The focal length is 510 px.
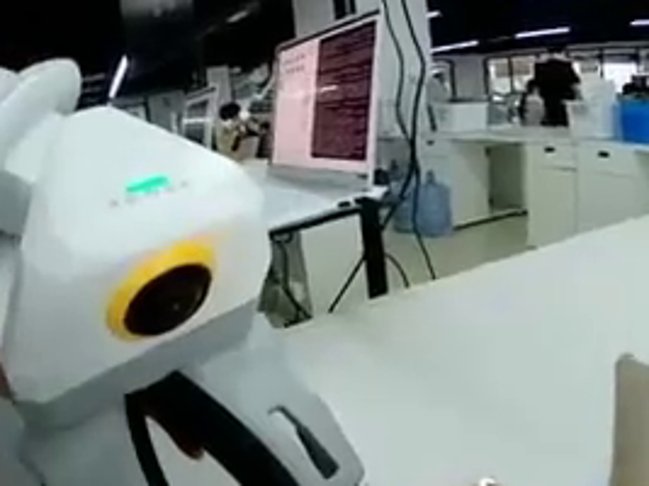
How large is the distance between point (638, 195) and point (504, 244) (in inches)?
42.70

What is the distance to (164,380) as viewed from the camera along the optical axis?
14.2 centimetres

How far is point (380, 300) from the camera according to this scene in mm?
644

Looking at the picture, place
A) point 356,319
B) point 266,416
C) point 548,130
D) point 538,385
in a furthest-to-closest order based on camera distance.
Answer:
point 548,130
point 356,319
point 538,385
point 266,416

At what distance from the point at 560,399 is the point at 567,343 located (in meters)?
0.105

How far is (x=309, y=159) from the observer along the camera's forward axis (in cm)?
77.6

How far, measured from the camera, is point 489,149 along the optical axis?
3740 mm

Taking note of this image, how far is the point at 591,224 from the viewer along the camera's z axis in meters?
2.580

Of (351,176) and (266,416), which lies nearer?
(266,416)

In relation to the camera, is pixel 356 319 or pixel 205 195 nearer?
pixel 205 195

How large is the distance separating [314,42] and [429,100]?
3.414 m

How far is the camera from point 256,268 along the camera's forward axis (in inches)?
5.23

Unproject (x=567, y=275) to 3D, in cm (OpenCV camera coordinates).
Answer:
(32.5, 3.8, 63.4)

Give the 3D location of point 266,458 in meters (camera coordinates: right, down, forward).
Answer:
(-0.018, 0.061, 0.138)

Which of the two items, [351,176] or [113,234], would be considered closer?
[113,234]

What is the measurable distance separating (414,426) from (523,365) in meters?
0.131

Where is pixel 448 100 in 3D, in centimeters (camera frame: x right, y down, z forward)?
(95.9, -116.5, 393.6)

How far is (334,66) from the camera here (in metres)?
0.706

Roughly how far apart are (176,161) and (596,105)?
305.0 centimetres

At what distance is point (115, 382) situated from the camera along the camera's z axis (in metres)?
0.119

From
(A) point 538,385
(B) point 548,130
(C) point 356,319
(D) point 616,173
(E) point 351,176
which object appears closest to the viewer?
(A) point 538,385

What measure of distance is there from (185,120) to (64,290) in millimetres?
1663

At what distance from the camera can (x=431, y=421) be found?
0.374 metres
